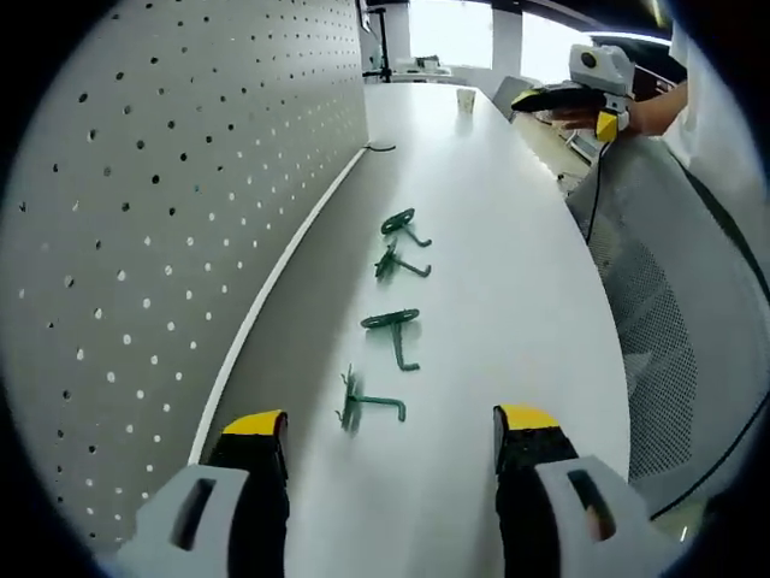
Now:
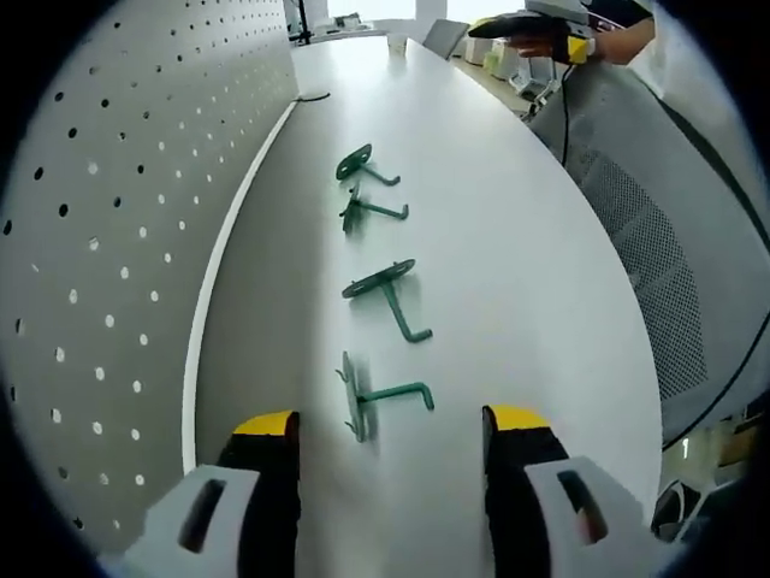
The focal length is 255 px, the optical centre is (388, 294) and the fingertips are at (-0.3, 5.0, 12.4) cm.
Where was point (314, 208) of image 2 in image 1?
[358, 252]
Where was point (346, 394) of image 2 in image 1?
[343, 394]
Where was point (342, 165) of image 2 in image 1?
[387, 222]
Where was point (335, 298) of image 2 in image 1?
[355, 327]
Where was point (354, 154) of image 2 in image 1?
[399, 215]
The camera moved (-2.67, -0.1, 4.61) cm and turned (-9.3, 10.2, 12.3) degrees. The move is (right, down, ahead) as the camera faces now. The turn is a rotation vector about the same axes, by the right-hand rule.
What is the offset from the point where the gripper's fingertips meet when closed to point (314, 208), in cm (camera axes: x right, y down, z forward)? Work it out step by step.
Match in image 1: (358, 252)
Lens distortion: too large to triangulate
Depth by eye: about 18.7 cm
Right of the camera: about -5.9 cm
Down from the camera: about -6.7 cm
Offset = (right, down, depth) - fingertips = (-5.9, -6.7, 18.7) - (-0.3, 5.0, 12.4) = (-5.6, -11.7, 6.3) cm
Between the fingers? no
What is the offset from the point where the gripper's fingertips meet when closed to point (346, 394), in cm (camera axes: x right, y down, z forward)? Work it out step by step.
Match in image 1: (343, 394)
Lens distortion: small
With the camera's turn undone = (343, 394) rotated by (9.3, -10.2, -12.3) degrees = (316, 364)
Shift in x = 316 - 346 = -30 px
Pixels from centre = 316 - 388 = -72 px
Depth = (focal length * move right - pixels from centre * move ahead) / shift = (255 * (-2.67) - (-72) * 4.61) / (-30) = (-680.85 - (-331.92)) / (-30) = -348.93 / (-30) = 11.6 cm
Right of the camera: about -2.1 cm
Down from the camera: about 4.8 cm
Offset = (right, down, depth) - fingertips = (-2.1, 4.8, 11.6) - (-0.3, 5.0, 12.4) = (-1.8, -0.2, -0.8) cm
Between the fingers? yes
